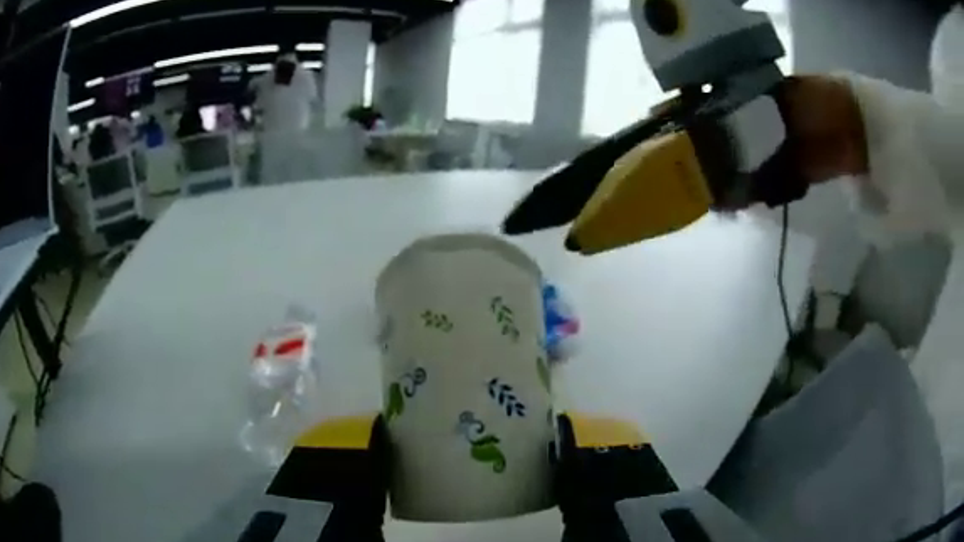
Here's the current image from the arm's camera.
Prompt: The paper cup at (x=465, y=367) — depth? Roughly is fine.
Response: That's 9 centimetres.

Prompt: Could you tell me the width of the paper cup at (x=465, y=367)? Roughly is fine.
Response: Best guess: 5 centimetres.

